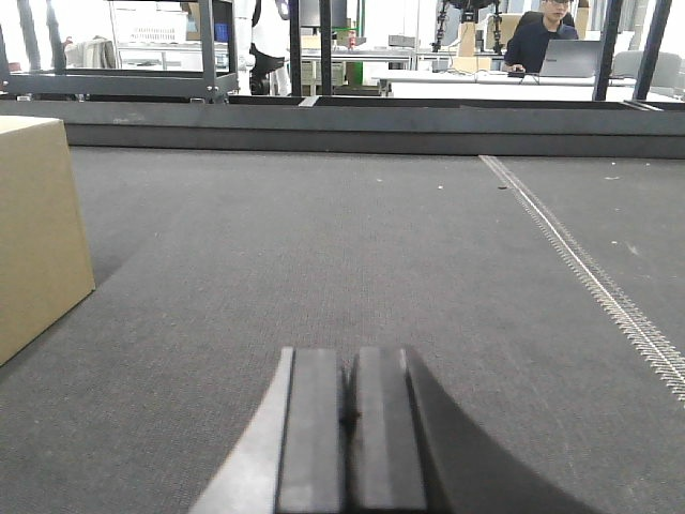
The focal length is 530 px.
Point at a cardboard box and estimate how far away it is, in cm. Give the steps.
Pixel: (46, 270)
Opposite edges: (47, 119), (47, 327)
Size in the image = 327 - 119 = 208 px
Real size ≈ 16.3 cm
Distance = focal length × real size / size in the image = 530 × 16.3 / 208 = 41.5 cm
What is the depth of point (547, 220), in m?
0.66
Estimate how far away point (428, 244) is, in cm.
58.0
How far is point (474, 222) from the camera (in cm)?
64.6
